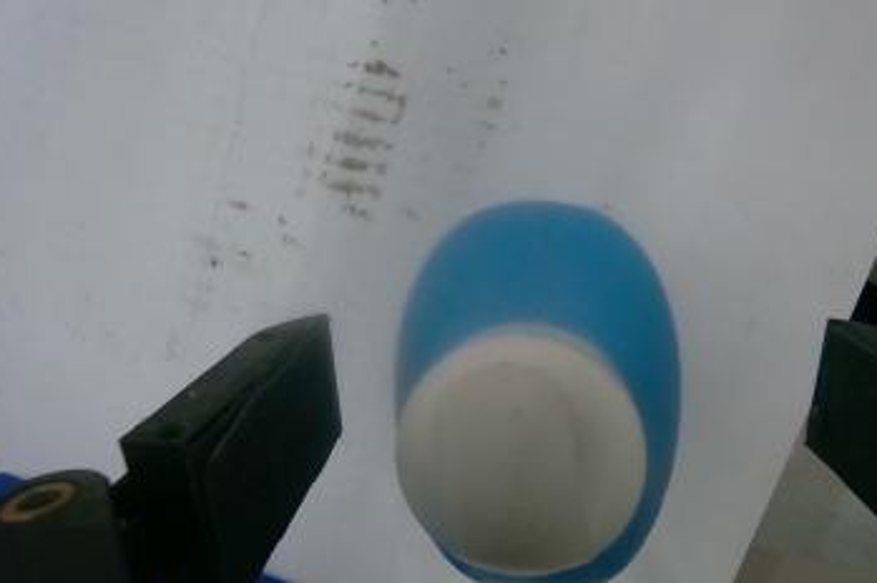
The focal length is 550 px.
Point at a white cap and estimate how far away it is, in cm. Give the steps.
Position in the image: (518, 446)
Endpoints: (398, 451), (644, 451)
Apparent size = 644 - 398 = 246 px
Real size ~ 3.2 cm
Distance = focal length * real size / apparent size = 550 * 3.2 / 246 = 7.2 cm
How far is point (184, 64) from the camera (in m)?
0.259
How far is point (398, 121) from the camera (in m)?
0.253
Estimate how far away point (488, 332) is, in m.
0.071
